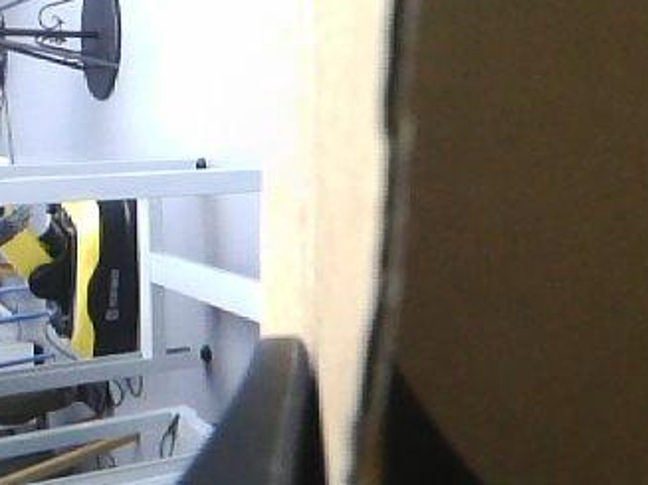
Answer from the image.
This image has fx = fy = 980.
**Question:** Which one's further back, the spot at (0, 323) or the spot at (355, 414)? Return JSON.
**Answer:** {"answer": "spot at (0, 323)"}

**Question:** Find the depth of the spot at (353, 470). I need it in millimeters. Return JSON.
**Answer:** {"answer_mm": 89}

**Question:** depth from camera for the spot at (339, 371)
I need it in millimeters. Return JSON.
**Answer:** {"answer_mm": 105}

**Question:** Quick check: how far is the spot at (108, 216) from the spot at (0, 323)? I need it in millimeters. Return JSON.
**Answer:** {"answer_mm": 494}

